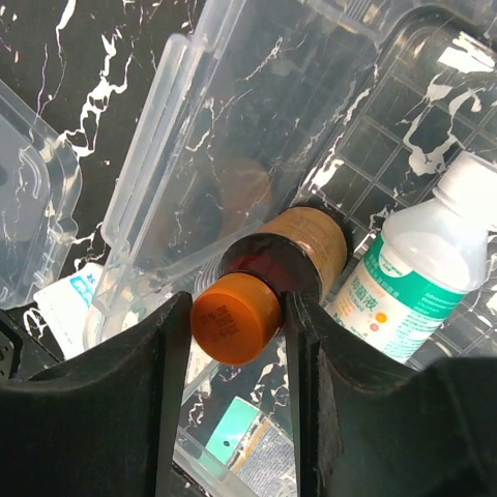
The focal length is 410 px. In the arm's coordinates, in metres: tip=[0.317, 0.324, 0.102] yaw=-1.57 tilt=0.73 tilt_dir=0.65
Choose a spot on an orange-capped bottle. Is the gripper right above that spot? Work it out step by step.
Orange-capped bottle: at (298, 253)
Spot straight below the gripper: (239, 298)
Gap right in the picture ≈ 0.011 m
Gap up in the picture ≈ 0.010 m
Picture right, in the arm's axes = (cos(yaw), sin(yaw)) = (cos(-1.57), sin(-1.57)) = (0.001, -1.000)
Picture up, in the arm's axes = (-sin(yaw), cos(yaw)) = (1.000, 0.001)
Move = gap right * picture right + gap up * picture up = 0.011 * (0.001, -1.000) + 0.010 * (1.000, 0.001) = (0.010, -0.011) m
Target = tip + move = (0.317, 0.324) + (0.010, -0.011) = (0.327, 0.313) m
Distance to move = sqrt(0.010^2 + (-0.011)^2) = 0.015 m
Lined up (within 0.02 m)? 0.015 < 0.02, so yes
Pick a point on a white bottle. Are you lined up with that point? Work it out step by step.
White bottle: at (425, 261)
Spot straight below the gripper: (239, 298)
Gap right in the picture ≈ 0.058 m
Gap up in the picture ≈ 0.012 m
Picture right, in the arm's axes = (cos(yaw), sin(yaw)) = (cos(-1.57), sin(-1.57)) = (0.001, -1.000)
Picture up, in the arm's axes = (-sin(yaw), cos(yaw)) = (1.000, 0.001)
Move = gap right * picture right + gap up * picture up = 0.058 * (0.001, -1.000) + 0.012 * (1.000, 0.001) = (0.012, -0.058) m
Target = tip + move = (0.317, 0.324) + (0.012, -0.058) = (0.329, 0.266) m
Distance to move = sqrt(0.012^2 + (-0.058)^2) = 0.059 m
Lined up (within 0.02 m)? 0.059 >= 0.02, so no
